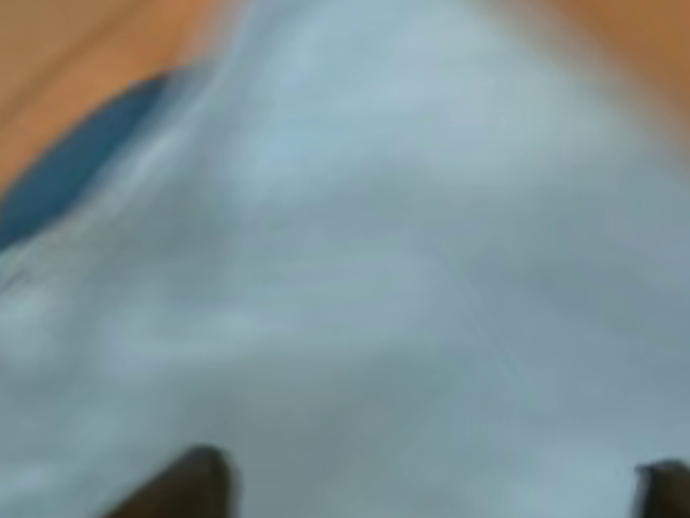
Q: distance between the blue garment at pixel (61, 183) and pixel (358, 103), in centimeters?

12.8 cm

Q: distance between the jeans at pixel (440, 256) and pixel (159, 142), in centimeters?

12.8 cm

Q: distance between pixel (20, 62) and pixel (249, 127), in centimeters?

10.4 cm

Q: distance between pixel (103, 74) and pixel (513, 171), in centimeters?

18.9 cm

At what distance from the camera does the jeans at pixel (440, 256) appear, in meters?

0.316 m

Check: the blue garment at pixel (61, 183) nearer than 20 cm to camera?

no

